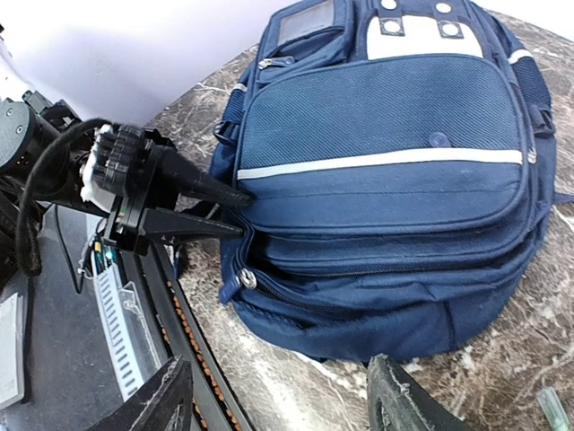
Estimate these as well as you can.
How far does the TCP still need to travel forward to reach the level of the bag at (386, 130)?
[a] 7 cm
[b] 15 cm
[c] 3 cm
[b] 15 cm
Left or right: where is the bag at (386, 130) relative to the jaws?
[a] left
[b] right
[b] right
Teleop question: on the wrist feed, do I drive up or down to aim at the bag at (386, 130)?
[a] up
[b] down
[a] up
